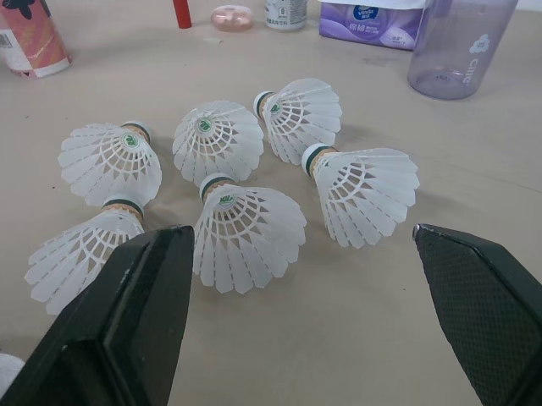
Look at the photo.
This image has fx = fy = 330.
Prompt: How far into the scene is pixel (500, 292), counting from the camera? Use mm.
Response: 65 millimeters from the camera.

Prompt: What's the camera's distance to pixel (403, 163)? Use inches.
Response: The camera is 7.9 inches from pixel (403, 163).

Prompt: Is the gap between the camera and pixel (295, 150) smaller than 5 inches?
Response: No

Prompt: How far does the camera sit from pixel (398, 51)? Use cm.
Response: Somewhere near 41.2 centimeters.

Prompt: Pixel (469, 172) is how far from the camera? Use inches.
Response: 9.6 inches or so.

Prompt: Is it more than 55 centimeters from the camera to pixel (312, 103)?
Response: No

